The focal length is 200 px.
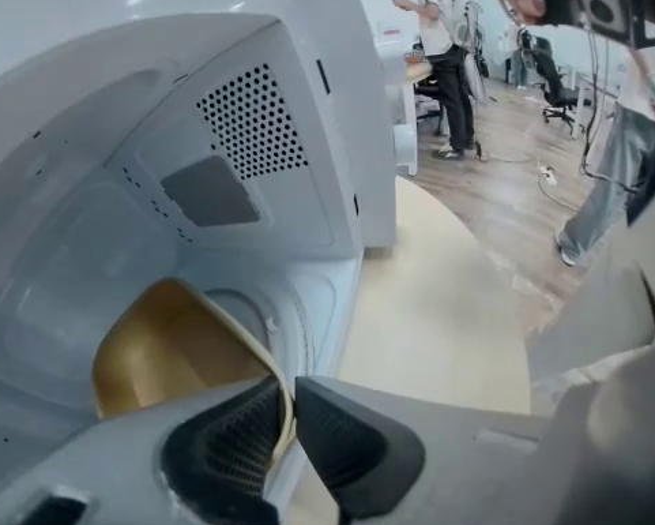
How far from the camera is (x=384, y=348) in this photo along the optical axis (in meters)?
0.184

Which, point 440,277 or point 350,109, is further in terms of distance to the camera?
point 440,277

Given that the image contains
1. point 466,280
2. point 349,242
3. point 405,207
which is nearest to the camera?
point 349,242

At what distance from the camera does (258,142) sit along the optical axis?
0.121 metres

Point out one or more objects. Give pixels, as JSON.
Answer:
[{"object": "tan-yellow container", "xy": [170, 349]}, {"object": "person", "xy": [435, 52]}]

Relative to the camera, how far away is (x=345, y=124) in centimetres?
13.8

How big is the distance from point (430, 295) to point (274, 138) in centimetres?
20.0

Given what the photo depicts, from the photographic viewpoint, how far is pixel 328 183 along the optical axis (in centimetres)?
13.7

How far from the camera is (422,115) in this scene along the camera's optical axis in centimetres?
220.7

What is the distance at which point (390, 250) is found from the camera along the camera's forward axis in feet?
0.834

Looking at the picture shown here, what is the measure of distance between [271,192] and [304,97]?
0.076 meters

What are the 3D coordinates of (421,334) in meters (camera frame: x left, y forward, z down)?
(-0.090, 0.185, 0.066)

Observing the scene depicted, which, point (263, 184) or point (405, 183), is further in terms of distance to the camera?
point (405, 183)

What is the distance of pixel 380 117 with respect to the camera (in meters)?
0.131

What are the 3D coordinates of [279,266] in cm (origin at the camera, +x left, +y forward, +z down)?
(5.0, 21.3, 0.4)

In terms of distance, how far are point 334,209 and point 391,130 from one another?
7.3 centimetres

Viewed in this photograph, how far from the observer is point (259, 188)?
153 millimetres

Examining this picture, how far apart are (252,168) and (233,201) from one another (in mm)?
45
